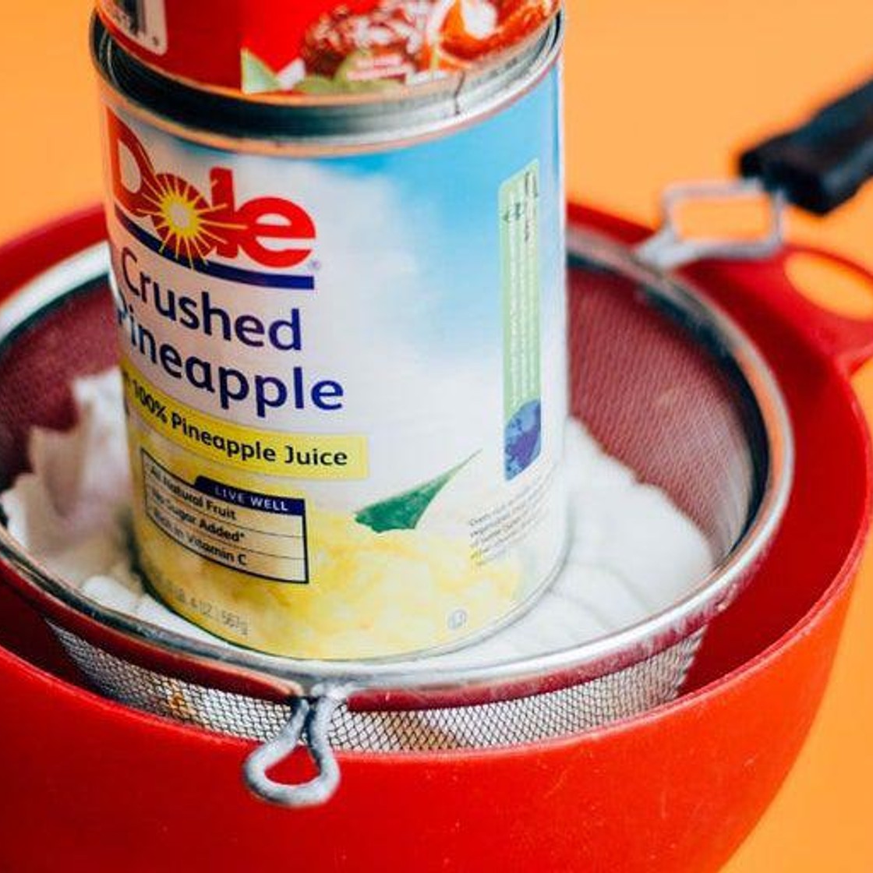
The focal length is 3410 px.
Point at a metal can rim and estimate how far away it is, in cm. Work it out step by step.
Pixel: (320, 115)
Edge pixels: (125, 105), (547, 72)
Apparent span = √((547 − 125)² + (105 − 72)²) = 423 px
Actual span ≈ 7.5 cm
Distance = focal length × actual span ÷ apparent span = 3410 × 7.5 ÷ 423 = 60.5 cm
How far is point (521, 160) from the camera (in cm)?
62.6
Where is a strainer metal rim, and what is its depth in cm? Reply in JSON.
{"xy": [365, 676], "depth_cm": 63.0}
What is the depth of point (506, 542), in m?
0.665
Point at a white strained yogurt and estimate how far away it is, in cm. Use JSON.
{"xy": [570, 612], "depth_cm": 69.0}
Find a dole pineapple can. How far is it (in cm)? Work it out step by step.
Pixel: (343, 351)
Edge pixels: (326, 97), (365, 659)
Apparent span = √((365 − 326)² + (659 − 97)²) = 563 px
Actual span ≈ 10.5 cm
Distance = focal length × actual span ÷ apparent span = 3410 × 10.5 ÷ 563 = 63.6 cm
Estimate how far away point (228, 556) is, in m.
0.660
